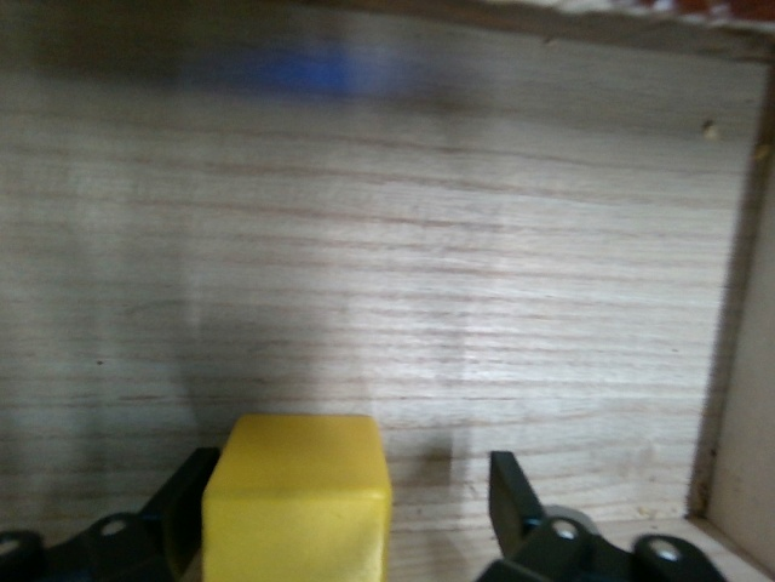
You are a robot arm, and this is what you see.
Q1. Do you know how far the fingertips are from the yellow block at (297, 503) in cm?
A1. about 4.8 centimetres

